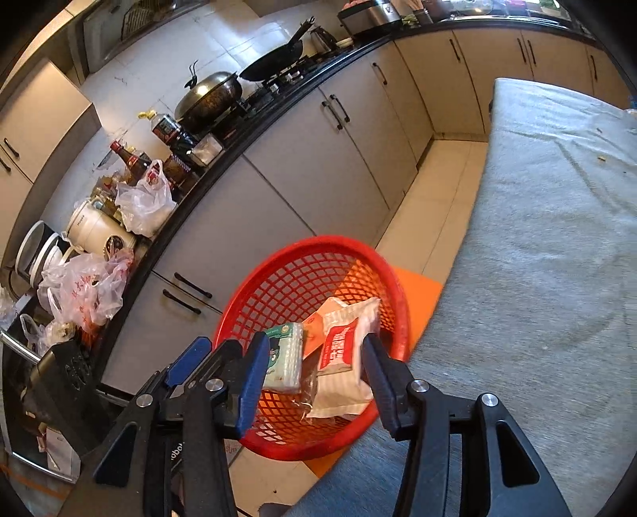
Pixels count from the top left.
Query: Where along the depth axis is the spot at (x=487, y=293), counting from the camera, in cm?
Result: approximately 12.9 cm
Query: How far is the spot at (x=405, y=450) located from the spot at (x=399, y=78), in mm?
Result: approximately 1445 mm
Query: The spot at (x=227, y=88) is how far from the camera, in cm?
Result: approximately 64.8 cm
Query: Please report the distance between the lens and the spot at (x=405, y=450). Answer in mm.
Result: approximately 108 mm
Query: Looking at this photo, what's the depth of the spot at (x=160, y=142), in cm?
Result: approximately 80.9 cm
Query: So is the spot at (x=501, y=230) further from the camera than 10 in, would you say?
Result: no
